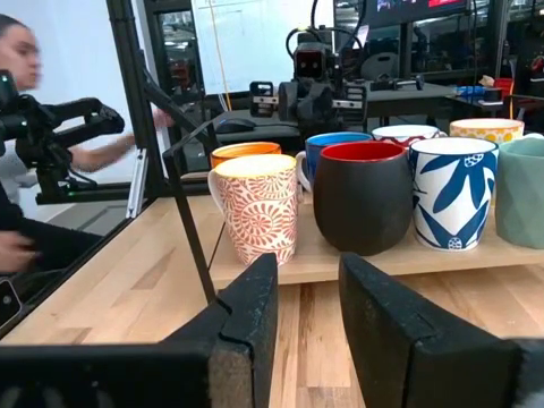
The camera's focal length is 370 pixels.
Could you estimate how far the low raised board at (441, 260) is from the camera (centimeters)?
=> 37.2 cm.
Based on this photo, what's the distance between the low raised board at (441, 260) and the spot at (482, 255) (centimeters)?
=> 4.2 cm.
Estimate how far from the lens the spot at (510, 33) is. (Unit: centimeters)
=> 248.4 cm.
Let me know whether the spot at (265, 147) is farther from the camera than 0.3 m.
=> Yes.
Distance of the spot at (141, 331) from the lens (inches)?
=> 15.0 in.
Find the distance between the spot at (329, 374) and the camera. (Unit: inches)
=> 12.0 in.
